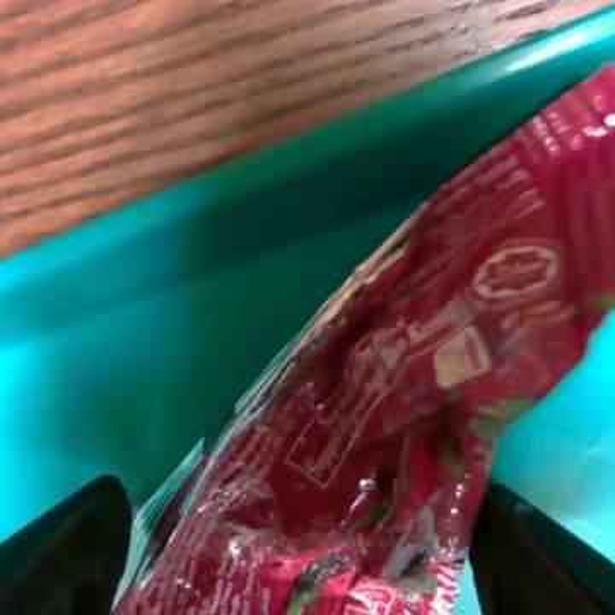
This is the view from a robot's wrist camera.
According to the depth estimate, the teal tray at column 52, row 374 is 0.10 meters from the camera.
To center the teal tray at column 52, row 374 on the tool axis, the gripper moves 0.05 meters to the left and 0.02 meters up.
